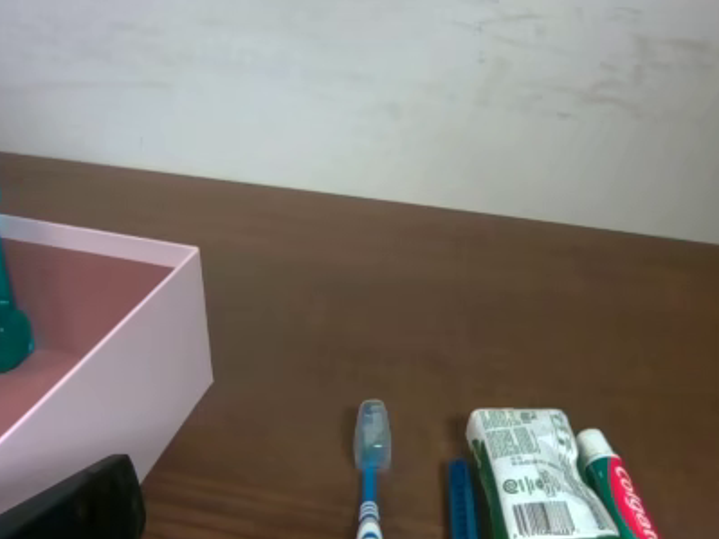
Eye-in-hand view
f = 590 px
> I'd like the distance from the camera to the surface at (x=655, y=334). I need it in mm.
approx. 433 mm
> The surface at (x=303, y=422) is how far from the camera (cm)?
approx. 33.9 cm
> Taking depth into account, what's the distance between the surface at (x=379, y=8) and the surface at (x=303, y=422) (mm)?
approx. 385 mm
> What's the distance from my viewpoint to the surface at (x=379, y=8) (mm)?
approx. 536 mm
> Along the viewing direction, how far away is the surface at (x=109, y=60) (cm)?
approx. 61.3 cm
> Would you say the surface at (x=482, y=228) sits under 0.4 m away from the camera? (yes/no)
no
